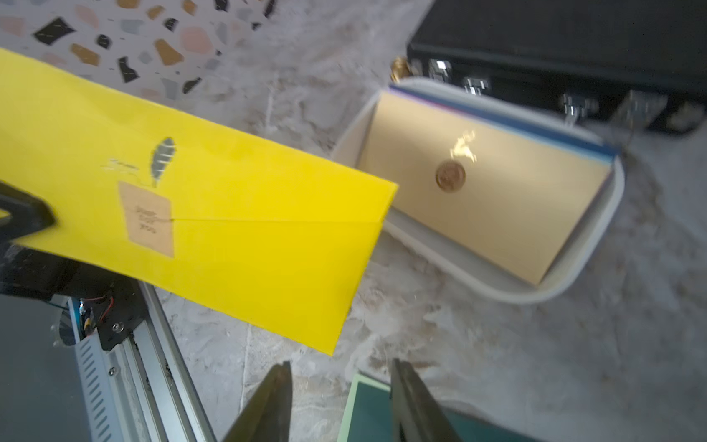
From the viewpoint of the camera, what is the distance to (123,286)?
393 millimetres

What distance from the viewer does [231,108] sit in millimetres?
501

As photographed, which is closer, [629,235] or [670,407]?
[670,407]

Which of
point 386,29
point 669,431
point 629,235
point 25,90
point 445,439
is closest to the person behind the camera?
point 445,439

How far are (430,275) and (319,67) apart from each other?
375 mm

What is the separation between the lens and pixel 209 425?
302 mm

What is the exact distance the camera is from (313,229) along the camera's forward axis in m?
0.128

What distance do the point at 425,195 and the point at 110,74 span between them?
632mm

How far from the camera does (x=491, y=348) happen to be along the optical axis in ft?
0.869

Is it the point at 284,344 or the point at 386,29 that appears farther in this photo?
the point at 386,29

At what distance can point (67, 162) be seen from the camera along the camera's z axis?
5.10 inches

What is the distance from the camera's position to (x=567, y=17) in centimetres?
30.3

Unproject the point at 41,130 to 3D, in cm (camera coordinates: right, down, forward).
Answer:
(-14.5, -3.9, 12.3)

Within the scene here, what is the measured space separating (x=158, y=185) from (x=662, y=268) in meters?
0.384

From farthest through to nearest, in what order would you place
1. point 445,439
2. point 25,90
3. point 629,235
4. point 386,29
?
point 386,29 > point 629,235 > point 25,90 > point 445,439

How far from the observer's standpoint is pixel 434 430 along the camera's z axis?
66 mm

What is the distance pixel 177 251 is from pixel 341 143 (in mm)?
212

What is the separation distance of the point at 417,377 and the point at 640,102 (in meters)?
0.343

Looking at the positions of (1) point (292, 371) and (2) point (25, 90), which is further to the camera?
(1) point (292, 371)

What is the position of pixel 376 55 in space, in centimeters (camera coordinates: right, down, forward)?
(3.6, -24.9, 45.1)

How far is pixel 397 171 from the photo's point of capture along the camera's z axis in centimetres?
31.9

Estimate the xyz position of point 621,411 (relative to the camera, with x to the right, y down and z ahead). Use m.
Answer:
(0.205, 0.136, 0.229)

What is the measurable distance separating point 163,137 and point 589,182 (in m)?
0.293
